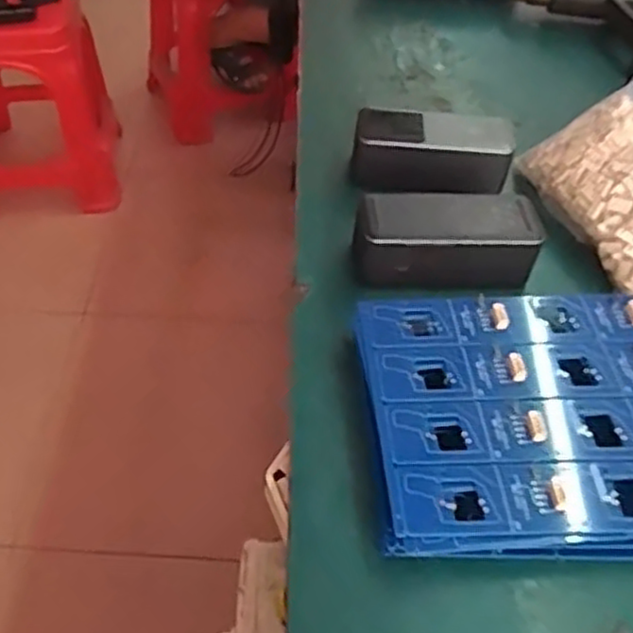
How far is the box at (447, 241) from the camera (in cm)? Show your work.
Endpoints: (351, 241), (544, 241)
Physical span ≈ 14.9 cm
Apparent span = 544 - 351 = 193 px
Focal length ≈ 700 px
Depth = focal length × physical span / apparent span = 700 × 14.9 / 193 = 54.0 cm
